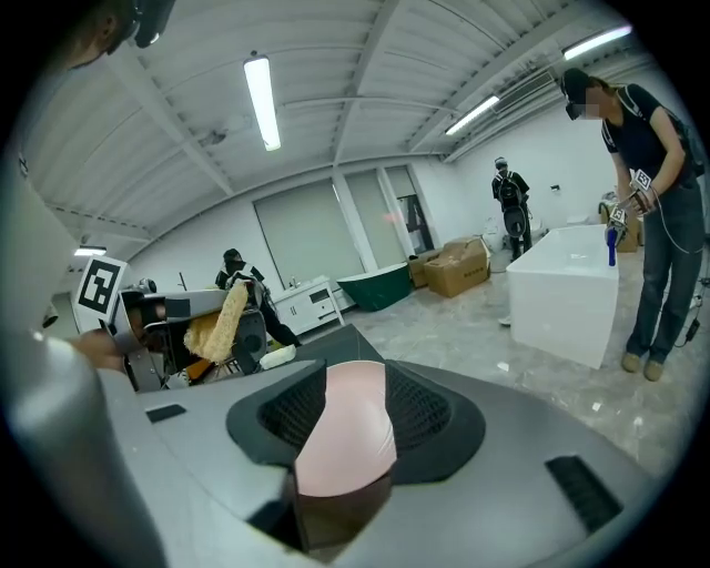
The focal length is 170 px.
**Question:** Can you tell how far the spot at (395, 307) is from the camera?
**Answer:** Around 8.2 ft

**Question:** Length of the straight line joining the spot at (234, 161) and the spot at (283, 311)?
**Answer:** Around 7.7 ft

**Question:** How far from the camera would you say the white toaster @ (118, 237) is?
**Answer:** Not in this picture

**Question:** In three-dimensional space, how far apart are the spot at (335, 125) and the scrubber @ (227, 316)?
**Answer:** Around 9.8 ft

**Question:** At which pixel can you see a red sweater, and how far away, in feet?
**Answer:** No red sweater visible

